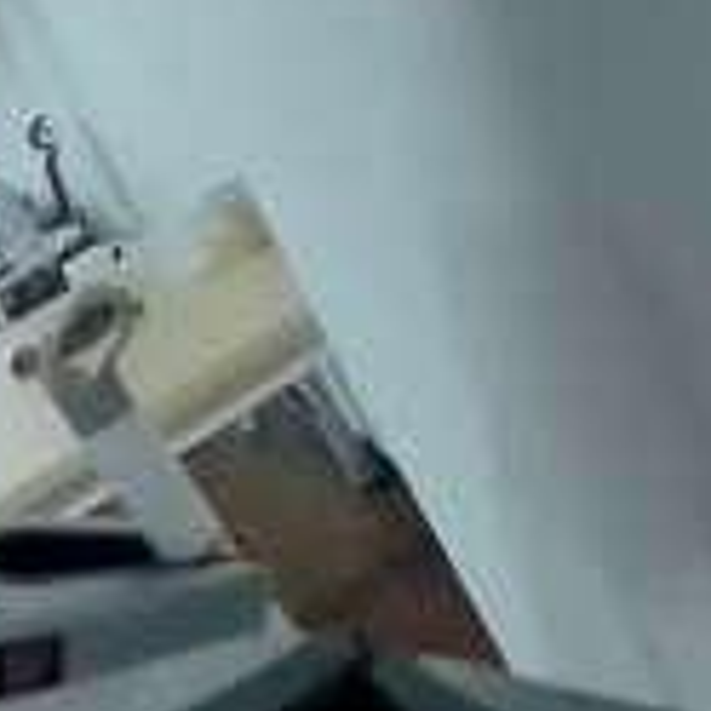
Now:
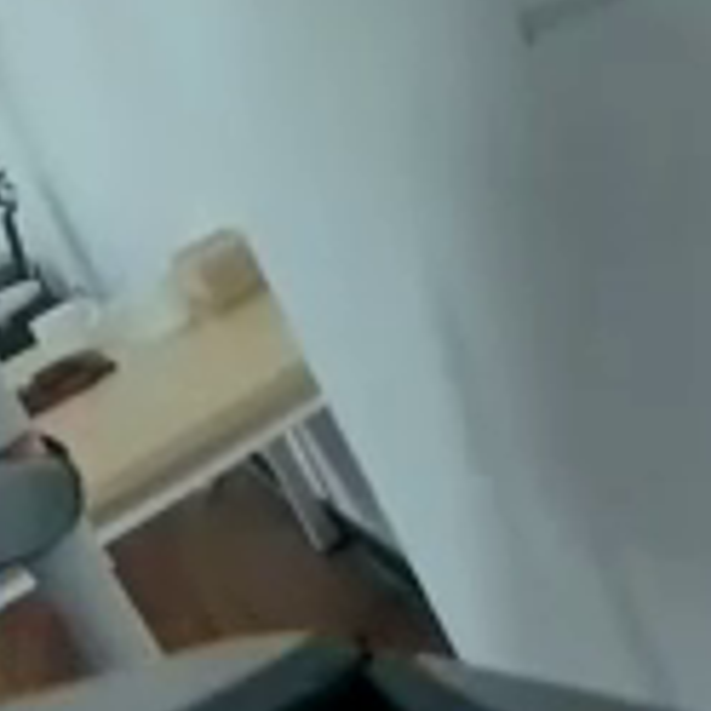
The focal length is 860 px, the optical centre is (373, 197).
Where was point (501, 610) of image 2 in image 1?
[515, 571]
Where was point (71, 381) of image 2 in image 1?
[103, 323]
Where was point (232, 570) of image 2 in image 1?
[275, 505]
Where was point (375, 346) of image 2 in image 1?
[377, 293]
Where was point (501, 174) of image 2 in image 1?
[465, 112]
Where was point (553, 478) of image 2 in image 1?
[544, 432]
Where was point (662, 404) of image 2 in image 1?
[642, 361]
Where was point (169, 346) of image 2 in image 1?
[195, 287]
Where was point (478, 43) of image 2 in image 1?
out of view
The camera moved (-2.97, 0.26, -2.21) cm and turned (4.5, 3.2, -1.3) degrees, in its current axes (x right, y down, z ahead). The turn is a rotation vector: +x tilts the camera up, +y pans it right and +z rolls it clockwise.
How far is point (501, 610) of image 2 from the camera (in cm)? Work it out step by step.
Same point in image 1: (515, 571)
Lens distortion: too large to triangulate
Depth ≈ 50.9 cm
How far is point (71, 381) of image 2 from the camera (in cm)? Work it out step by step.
Same point in image 1: (103, 323)
Lens distortion: too large to triangulate
Depth ≈ 127.4 cm
